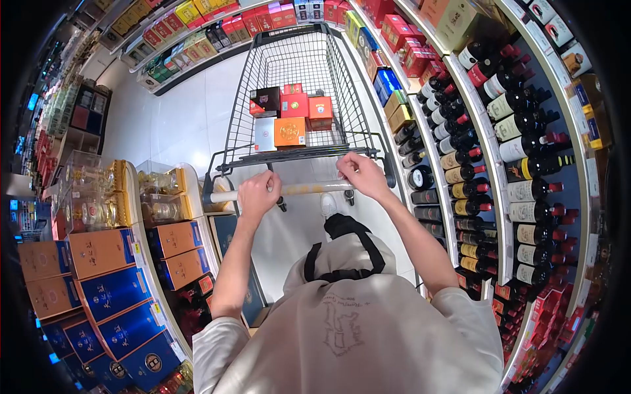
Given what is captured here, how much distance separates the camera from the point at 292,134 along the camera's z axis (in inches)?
28.80

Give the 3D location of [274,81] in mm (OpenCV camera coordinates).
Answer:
(-213, -645, 984)

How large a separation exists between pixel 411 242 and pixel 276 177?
338mm

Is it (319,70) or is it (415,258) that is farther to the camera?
(319,70)

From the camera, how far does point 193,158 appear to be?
1.533m

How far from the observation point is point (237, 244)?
0.430 metres

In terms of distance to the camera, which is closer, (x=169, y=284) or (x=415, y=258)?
(x=415, y=258)

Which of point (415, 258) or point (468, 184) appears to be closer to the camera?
point (415, 258)

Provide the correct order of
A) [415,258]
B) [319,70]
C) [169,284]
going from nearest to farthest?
[415,258], [169,284], [319,70]

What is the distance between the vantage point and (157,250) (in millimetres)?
651

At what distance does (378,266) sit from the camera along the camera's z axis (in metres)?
0.457

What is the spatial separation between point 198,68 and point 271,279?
2.051 meters

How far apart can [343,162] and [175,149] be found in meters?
1.734

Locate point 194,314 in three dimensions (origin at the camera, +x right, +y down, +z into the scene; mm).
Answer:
(-567, 561, 720)

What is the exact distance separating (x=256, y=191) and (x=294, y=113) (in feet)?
1.499

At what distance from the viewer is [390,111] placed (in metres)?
1.204

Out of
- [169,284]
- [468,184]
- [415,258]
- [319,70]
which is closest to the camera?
[415,258]

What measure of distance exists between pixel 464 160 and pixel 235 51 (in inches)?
82.32

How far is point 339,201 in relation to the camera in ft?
4.545

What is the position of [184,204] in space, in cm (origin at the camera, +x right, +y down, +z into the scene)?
(-69.3, 4.1, 93.4)

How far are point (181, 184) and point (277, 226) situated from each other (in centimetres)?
73.9

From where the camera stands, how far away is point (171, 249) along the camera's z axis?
0.701 meters

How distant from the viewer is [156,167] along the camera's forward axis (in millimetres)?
777
